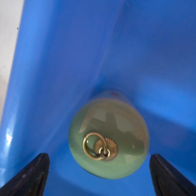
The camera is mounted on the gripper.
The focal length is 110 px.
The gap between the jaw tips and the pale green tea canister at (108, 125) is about 2.9 cm.
